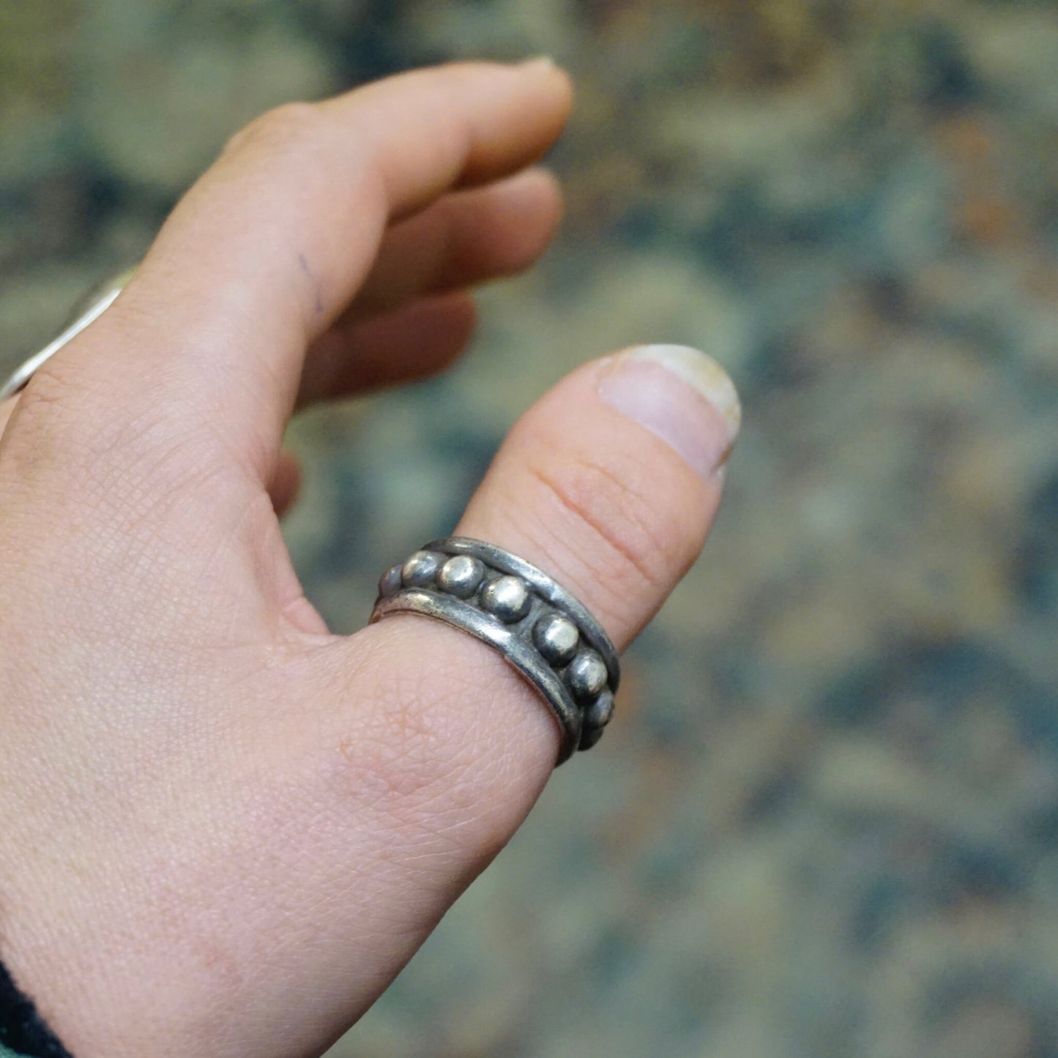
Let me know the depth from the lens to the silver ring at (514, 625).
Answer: 15.3 cm
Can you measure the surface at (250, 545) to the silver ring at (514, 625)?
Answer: 2.5 cm
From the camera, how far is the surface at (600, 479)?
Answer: 16.4 cm
